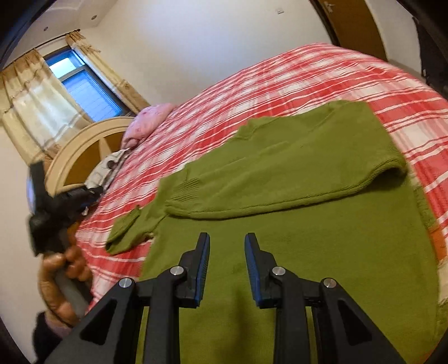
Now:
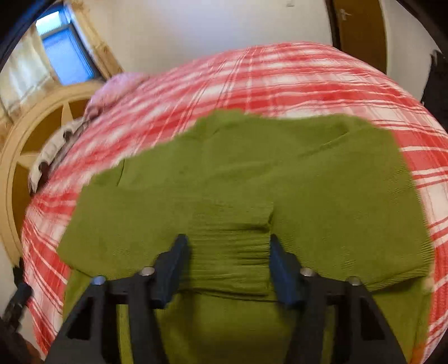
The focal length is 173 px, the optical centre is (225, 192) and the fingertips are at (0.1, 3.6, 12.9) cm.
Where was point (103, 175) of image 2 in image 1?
[171, 179]
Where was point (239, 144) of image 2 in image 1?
[271, 135]
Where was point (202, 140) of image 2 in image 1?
[247, 138]
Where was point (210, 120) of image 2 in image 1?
[249, 125]
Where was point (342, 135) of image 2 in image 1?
[330, 115]
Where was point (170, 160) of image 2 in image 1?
[227, 154]
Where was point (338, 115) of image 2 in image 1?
[328, 103]
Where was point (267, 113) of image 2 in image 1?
[285, 114]
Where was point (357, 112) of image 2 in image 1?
[345, 97]
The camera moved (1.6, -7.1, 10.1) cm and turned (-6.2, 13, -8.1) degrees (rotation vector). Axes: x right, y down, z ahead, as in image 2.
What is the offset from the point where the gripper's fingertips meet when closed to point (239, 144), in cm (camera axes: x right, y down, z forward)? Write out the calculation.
Match in image 1: (271, 135)
Lens distortion: too large to triangulate
Depth by eye ≈ 18.6 cm
Right of the camera ≈ 1.5 cm
Down from the camera ≈ -5.4 cm
Offset = (right, down, depth) - fingertips = (1.5, -5.4, 18.6) - (0.1, 3.6, 12.9) = (1.4, -9.0, 5.7) cm
Would the fingertips close on that exact spot? no
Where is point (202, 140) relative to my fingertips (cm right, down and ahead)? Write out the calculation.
Match in image 1: (247, 138)
Lens distortion: small
Corrected for the turn = (247, 138) rotated by (6.2, -13, 8.1) degrees = (217, 118)
Disparity in y = 118 - 140 = -22 px
Pixels from centre = 118 - 192 = -74 px
Depth = (focal length * move down - pixels from centre * move ahead) / disparity = (173 * (-7.1) - (-74) * 10.1) / (-22) = (-1228.3 - (-747.4)) / (-22) = -480.9 / (-22) = 21.9 cm
Right of the camera ≈ -3.1 cm
Down from the camera ≈ -7.0 cm
Offset = (right, down, depth) - fingertips = (-3.1, -7.0, 21.9) - (0.1, 3.6, 12.9) = (-3.2, -10.6, 9.0) cm
Would the fingertips close on that exact spot? no
